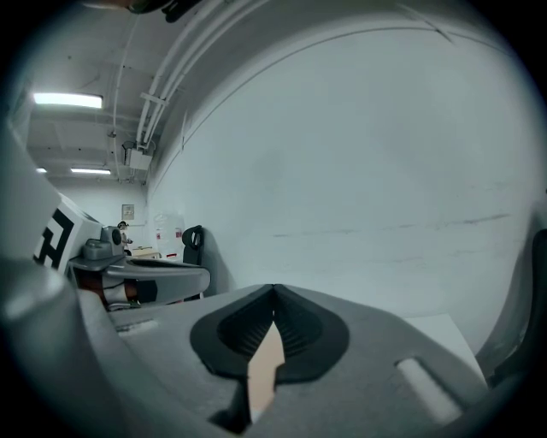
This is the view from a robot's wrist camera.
which one is more distant the surface at (x=218, y=135) or the surface at (x=358, y=180)
[A] the surface at (x=218, y=135)
[B] the surface at (x=358, y=180)
=> A
What's the camera's distance to the surface at (x=182, y=132)?
[A] 132.2 cm
[B] 87.5 cm
=> A
Estimate the camera's range to the surface at (x=242, y=264).
[A] 69.0 cm
[B] 160.5 cm
[C] 105.2 cm
[D] 45.2 cm
=> A
Give me the range from the camera to the surface at (x=336, y=243).
[A] 42.2 cm
[B] 79.7 cm
[C] 150.5 cm
=> A
Estimate, in the real 3D scene, the distance from the surface at (x=169, y=238) to the surface at (x=182, y=132).
[A] 138.7 cm
[B] 298.0 cm
=> A
